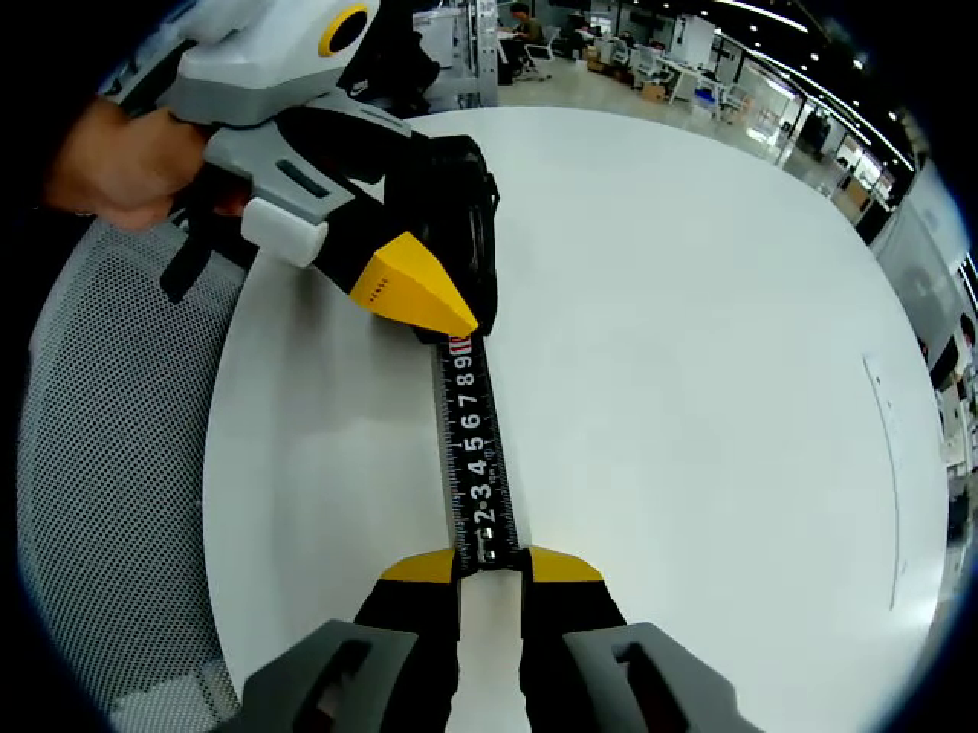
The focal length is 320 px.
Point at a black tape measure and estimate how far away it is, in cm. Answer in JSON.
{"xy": [486, 545], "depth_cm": 10.6}
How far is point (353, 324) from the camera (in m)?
0.168
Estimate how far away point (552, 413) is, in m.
0.147
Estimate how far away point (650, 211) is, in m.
0.202
